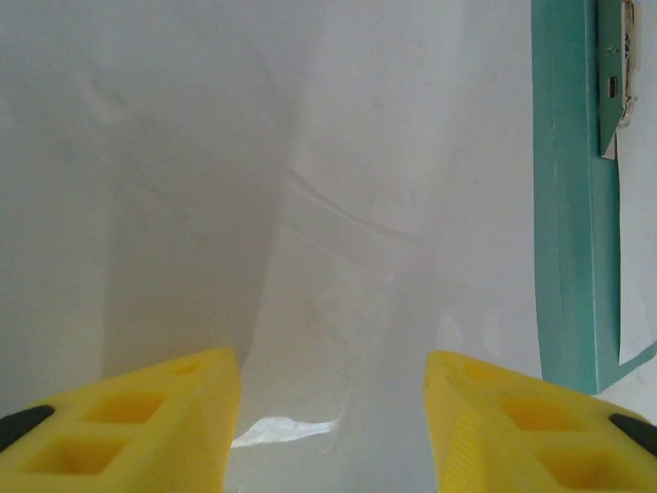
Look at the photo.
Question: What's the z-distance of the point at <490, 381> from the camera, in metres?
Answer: 0.074m.

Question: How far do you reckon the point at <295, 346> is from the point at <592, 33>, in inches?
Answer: 6.8in.

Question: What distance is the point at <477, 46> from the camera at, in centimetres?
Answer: 12.8cm.

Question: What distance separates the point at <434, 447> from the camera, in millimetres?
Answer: 86mm.

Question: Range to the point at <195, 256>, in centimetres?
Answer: 8.7cm.

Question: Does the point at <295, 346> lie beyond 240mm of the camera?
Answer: No.

